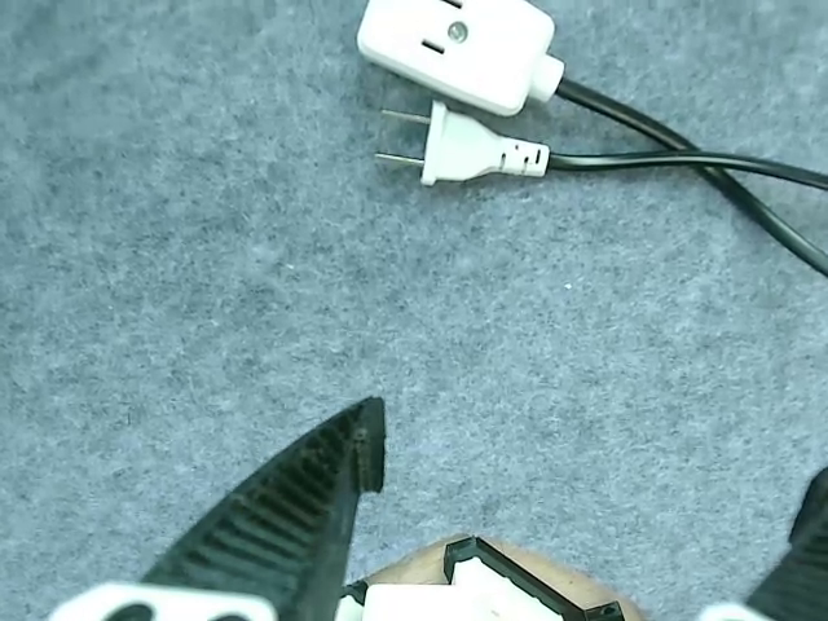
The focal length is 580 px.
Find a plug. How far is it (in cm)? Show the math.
Location: (475, 51)
Endpoints: (366, 58), (553, 58)
Span in the image = 553 - 366 = 187 px
Physical span ≈ 5.2 cm
Distance = focal length * physical span / span in the image = 580 * 5.2 / 187 = 16.1 cm
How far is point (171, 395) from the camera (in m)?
0.213
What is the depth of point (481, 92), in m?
0.161
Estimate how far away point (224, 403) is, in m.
0.214
